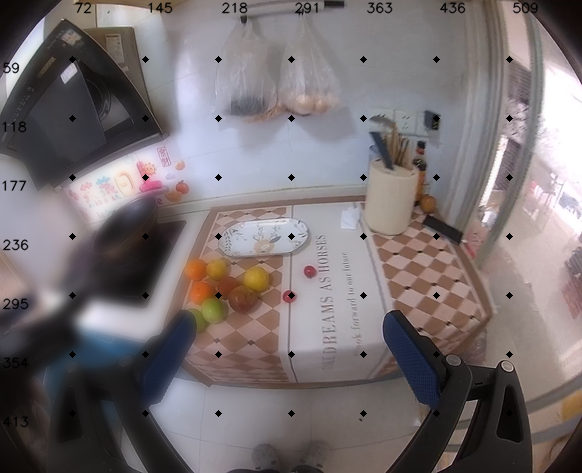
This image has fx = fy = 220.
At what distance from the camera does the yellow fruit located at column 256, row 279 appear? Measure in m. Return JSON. {"estimate_m": 0.539}
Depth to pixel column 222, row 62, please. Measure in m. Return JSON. {"estimate_m": 0.417}
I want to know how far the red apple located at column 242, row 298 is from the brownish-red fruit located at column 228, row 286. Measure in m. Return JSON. {"estimate_m": 0.064}
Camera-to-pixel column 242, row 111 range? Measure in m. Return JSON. {"estimate_m": 0.519}
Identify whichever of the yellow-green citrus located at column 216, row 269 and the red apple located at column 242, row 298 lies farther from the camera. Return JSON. {"estimate": "yellow-green citrus"}
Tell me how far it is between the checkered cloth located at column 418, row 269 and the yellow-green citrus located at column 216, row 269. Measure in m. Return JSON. {"estimate_m": 0.555}
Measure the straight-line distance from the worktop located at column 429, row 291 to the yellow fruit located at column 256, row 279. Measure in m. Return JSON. {"estimate_m": 0.450}
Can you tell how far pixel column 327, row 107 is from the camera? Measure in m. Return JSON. {"estimate_m": 0.522}
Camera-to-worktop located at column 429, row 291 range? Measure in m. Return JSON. {"estimate_m": 0.499}
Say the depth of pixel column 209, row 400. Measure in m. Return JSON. {"estimate_m": 0.993}
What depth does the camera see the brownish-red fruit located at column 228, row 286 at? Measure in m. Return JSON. {"estimate_m": 0.538}
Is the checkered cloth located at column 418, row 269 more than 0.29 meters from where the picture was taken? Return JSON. {"estimate": true}
